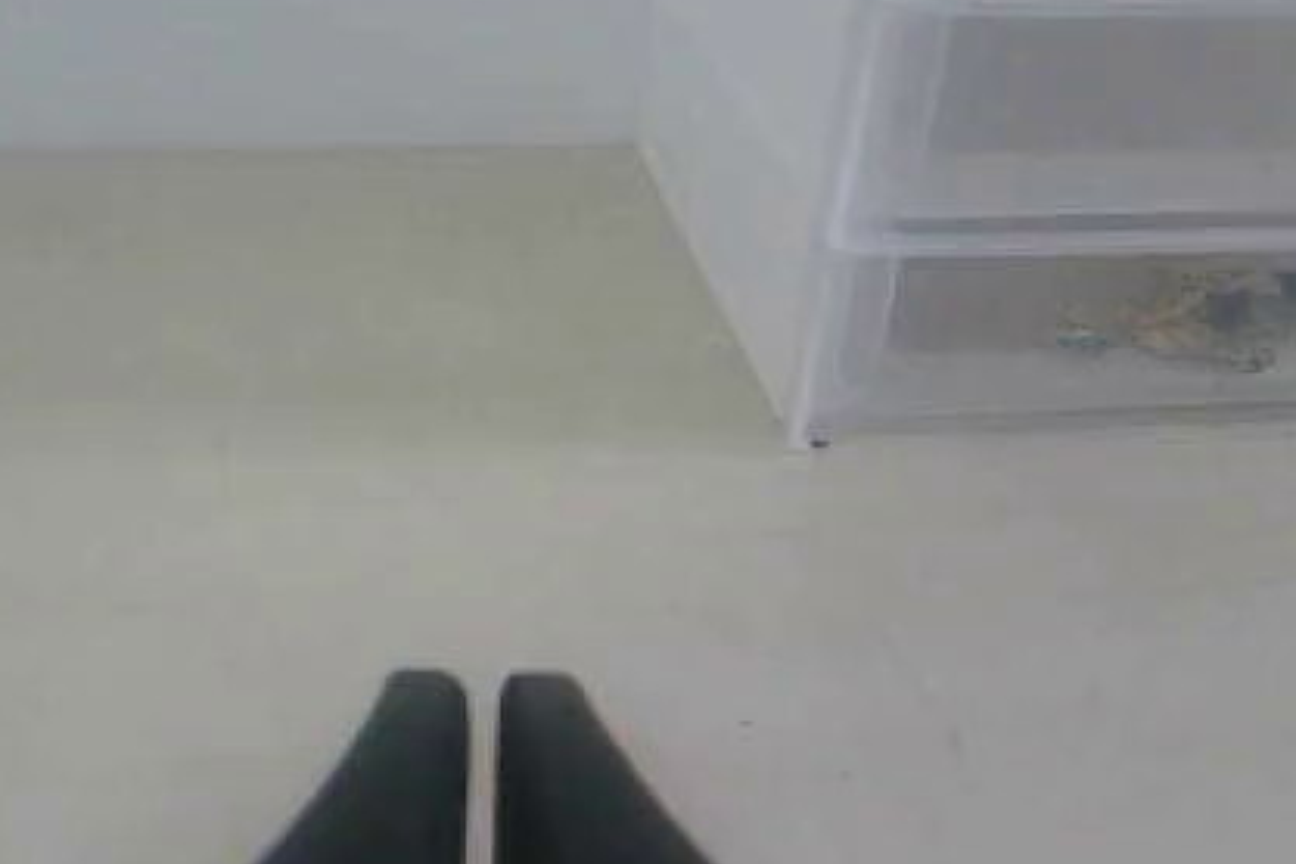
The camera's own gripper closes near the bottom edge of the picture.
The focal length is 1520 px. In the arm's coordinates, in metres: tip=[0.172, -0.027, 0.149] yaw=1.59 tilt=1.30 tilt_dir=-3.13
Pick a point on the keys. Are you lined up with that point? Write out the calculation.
Keys: at (1194, 318)
Going straight down, the gripper lands: below the image
Offset right in the image ≈ 0.224 m
Offset up in the image ≈ 0.337 m
Image right, in the arm's axes = (cos(yaw), sin(yaw)) = (cos(1.59), sin(1.59)) = (-0.019, 1.000)
Image up, in the arm's axes = (-sin(yaw), cos(yaw)) = (-1.000, -0.019)
Move = offset right × image right + offset up × image up = 0.224 × (-0.019, 1.000) + 0.337 × (-1.000, -0.019) = (-0.341, 0.218) m
Goal = tip + move = (0.172, -0.027) + (-0.341, 0.218) = (-0.169, 0.191) m
Distance to move = √((-0.341)² + 0.218²) = 0.405 m
Lined up (within 0.02 m)? 0.405 ≥ 0.02, so no
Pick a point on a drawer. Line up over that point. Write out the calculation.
Drawer: at (1008, 343)
Going straight down, the gripper lands: below the image
Offset right in the image ≈ 0.164 m
Offset up in the image ≈ 0.332 m
Image right, in the arm's axes = (cos(yaw), sin(yaw)) = (cos(1.59), sin(1.59)) = (-0.019, 1.000)
Image up, in the arm's axes = (-sin(yaw), cos(yaw)) = (-1.000, -0.019)
Move = offset right × image right + offset up × image up = 0.164 × (-0.019, 1.000) + 0.332 × (-1.000, -0.019) = (-0.335, 0.158) m
Goal = tip + move = (0.172, -0.027) + (-0.335, 0.158) = (-0.163, 0.131) m
Distance to move = √((-0.335)² + 0.158²) = 0.370 m
Lined up already (within 0.02 m)? 0.370 ≥ 0.02, so no
